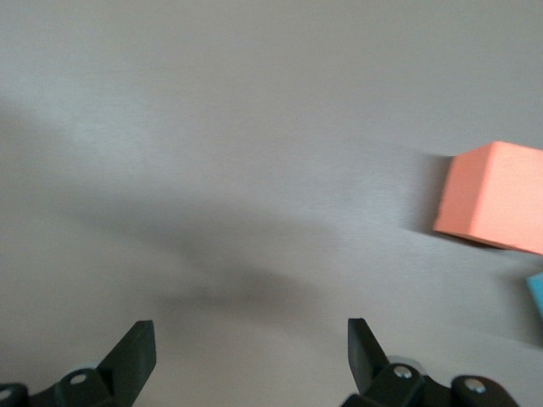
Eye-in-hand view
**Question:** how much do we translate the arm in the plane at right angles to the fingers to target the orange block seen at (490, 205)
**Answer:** right by 14.6 centimeters and up by 5.5 centimeters

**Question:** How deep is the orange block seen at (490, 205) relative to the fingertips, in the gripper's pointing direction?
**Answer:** ~4.3 centimeters

